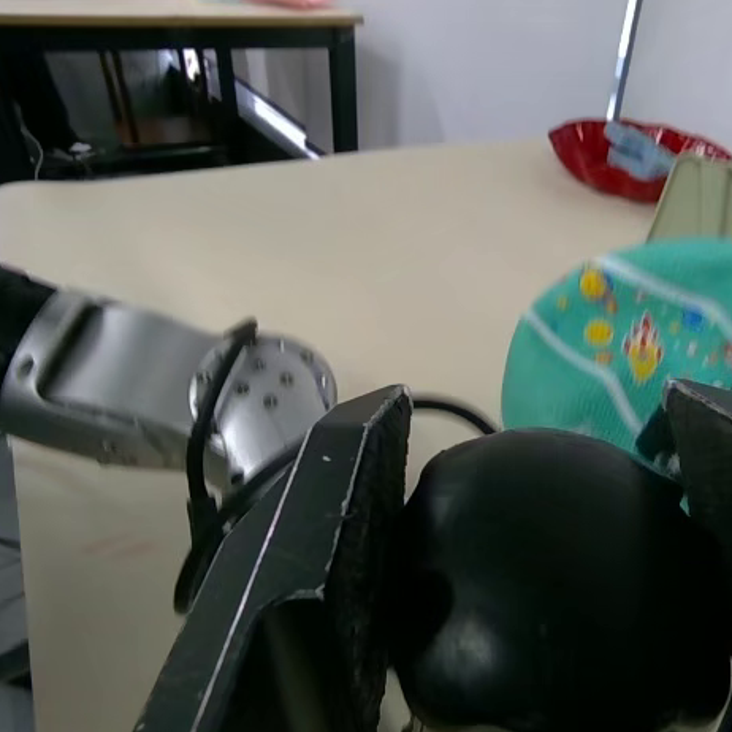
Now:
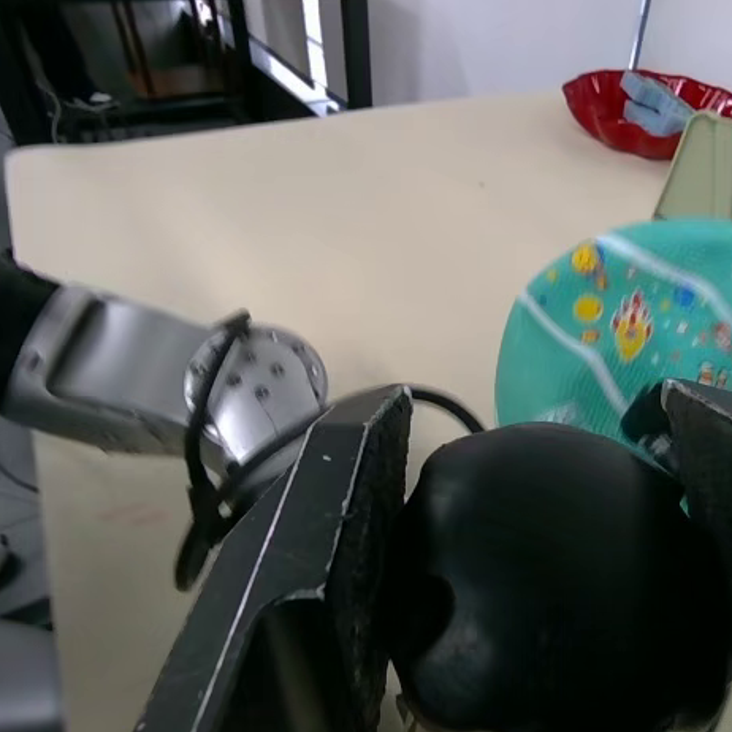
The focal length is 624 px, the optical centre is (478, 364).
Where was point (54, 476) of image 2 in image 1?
[36, 502]
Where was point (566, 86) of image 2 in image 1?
[552, 133]
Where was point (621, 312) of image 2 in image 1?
[632, 335]
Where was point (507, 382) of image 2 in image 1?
[515, 404]
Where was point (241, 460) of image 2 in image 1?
[247, 473]
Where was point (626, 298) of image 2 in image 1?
[636, 321]
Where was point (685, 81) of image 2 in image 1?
[664, 130]
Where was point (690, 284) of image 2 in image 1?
[697, 306]
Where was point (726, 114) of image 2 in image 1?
[708, 159]
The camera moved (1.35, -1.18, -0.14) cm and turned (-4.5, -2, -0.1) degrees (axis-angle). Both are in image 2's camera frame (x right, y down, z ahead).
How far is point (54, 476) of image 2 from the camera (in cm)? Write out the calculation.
Same point in image 1: (36, 502)
Lens distortion: too large to triangulate
Depth ≈ 33.3 cm
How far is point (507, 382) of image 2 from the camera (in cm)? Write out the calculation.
Same point in image 1: (515, 404)
Lens distortion: small
Without the rotation = (515, 404) rotated by (4.5, 2, 0.1) degrees = (537, 355)
Shift in x = 537 − 507 = 30 px
Pixels from centre = 537 − 478 = 59 px
Depth = (focal length × move right − pixels from centre × move ahead) ÷ shift = (624 × 1.35 − 59 × (-0.14)) ÷ 30 = (842.4 − (-8.26)) ÷ 30 = 850.66 ÷ 30 = 28.4 cm
